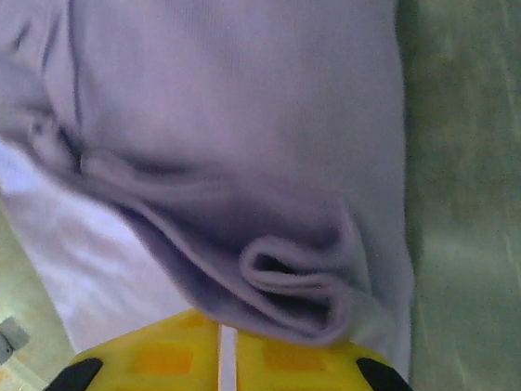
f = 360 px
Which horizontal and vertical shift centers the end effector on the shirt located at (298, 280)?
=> 1.5cm to the right and 1.8cm up
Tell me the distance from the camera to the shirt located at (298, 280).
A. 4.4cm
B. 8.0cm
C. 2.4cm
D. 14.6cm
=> B.
